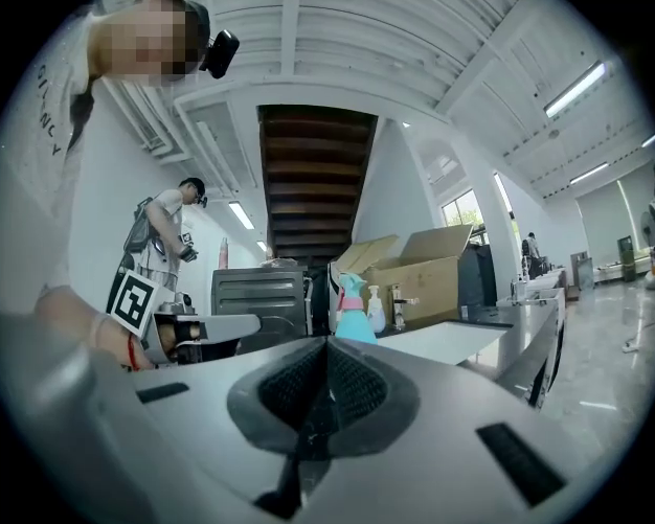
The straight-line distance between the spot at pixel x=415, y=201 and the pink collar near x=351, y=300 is 1.32 m.
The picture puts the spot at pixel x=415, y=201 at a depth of 1.18 m.
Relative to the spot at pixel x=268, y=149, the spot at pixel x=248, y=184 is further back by 0.85 m.
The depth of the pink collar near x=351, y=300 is 0.22 m.
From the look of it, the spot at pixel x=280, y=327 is 0.75 m from the camera.
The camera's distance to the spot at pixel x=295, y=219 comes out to 2.20 m.
